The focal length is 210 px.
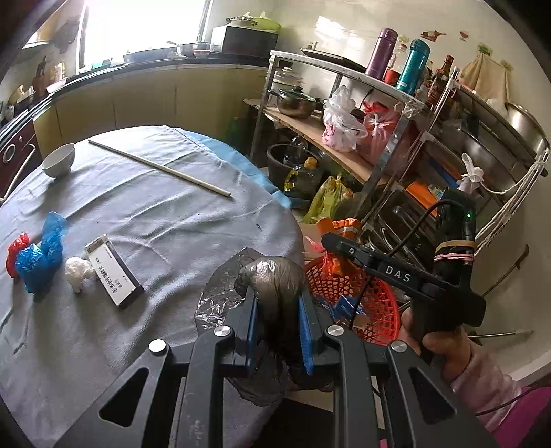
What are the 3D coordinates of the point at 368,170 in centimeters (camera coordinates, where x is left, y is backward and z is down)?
(-31.2, -63.4, -22.1)

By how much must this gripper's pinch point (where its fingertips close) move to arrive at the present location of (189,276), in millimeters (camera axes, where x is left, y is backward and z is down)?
(114, -134, 18)

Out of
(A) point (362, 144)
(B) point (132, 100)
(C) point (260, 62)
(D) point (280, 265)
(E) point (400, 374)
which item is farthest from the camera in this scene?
(C) point (260, 62)

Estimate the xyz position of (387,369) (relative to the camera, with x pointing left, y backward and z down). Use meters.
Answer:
(-0.042, -0.058, 0.049)

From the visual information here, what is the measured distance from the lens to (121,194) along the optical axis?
1.057 ft

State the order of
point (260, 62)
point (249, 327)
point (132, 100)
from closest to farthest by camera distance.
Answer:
point (249, 327)
point (132, 100)
point (260, 62)

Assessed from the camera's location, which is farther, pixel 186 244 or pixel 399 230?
pixel 399 230

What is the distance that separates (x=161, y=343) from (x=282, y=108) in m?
0.97

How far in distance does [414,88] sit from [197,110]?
4.242ft

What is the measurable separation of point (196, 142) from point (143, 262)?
14.15 inches

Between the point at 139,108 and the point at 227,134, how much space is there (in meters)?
0.71

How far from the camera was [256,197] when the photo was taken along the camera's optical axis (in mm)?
369

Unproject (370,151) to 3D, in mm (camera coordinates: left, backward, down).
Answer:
(-321, -622, -289)

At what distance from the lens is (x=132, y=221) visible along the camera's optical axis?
293mm

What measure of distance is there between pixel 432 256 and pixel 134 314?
82.8 cm

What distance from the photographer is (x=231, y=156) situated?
0.47 meters

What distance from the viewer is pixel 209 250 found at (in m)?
0.30

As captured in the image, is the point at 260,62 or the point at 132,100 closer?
the point at 132,100

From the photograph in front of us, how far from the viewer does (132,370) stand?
0.05m

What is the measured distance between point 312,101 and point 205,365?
0.99 m

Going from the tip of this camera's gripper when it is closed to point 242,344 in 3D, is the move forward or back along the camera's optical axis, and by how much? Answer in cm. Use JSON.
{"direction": "back", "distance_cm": 6.0}

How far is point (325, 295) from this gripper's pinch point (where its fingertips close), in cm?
38.2

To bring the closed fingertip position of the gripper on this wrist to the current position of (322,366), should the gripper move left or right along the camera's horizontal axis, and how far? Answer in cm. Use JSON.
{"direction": "right", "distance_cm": 1.7}

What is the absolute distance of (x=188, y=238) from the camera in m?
0.30

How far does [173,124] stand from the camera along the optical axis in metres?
1.17

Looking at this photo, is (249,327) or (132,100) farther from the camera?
(132,100)

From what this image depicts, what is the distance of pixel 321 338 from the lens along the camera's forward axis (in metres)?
0.07
